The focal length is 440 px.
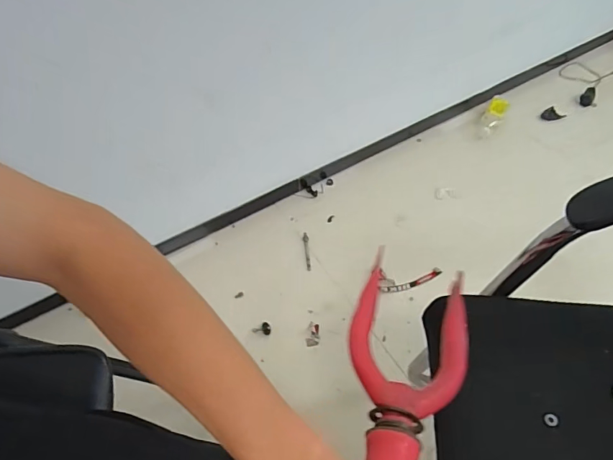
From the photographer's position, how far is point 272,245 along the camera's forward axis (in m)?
1.168

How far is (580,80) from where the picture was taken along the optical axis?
148.1cm

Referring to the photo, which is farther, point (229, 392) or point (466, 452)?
point (466, 452)

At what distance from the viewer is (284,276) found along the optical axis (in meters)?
1.106

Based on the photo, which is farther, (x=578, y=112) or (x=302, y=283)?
(x=578, y=112)

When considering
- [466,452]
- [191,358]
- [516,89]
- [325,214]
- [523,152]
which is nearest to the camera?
[191,358]

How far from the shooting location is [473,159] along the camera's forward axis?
1334 millimetres

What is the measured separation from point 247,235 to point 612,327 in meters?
0.856

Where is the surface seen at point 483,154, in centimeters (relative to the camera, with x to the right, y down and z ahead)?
(53.4, -22.6, 135.0)

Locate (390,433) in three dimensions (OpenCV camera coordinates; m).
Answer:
(0.070, 0.170, 0.362)

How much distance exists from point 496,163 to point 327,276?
63.3cm

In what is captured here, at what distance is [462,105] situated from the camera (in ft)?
4.699

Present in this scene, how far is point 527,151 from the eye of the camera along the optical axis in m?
1.355

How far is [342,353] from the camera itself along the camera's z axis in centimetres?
97.3

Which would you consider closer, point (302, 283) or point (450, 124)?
point (302, 283)

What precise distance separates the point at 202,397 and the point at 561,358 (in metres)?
0.422

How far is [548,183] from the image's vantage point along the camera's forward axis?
4.102ft

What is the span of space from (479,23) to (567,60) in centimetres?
62.8

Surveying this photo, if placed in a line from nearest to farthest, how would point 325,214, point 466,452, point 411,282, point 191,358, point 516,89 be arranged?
point 191,358
point 466,452
point 411,282
point 325,214
point 516,89

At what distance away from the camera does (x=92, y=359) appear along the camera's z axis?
0.555 meters

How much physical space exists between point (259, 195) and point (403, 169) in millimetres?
434

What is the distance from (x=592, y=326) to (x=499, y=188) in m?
0.789

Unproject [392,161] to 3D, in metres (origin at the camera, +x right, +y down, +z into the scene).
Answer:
(0.255, -0.201, 1.327)
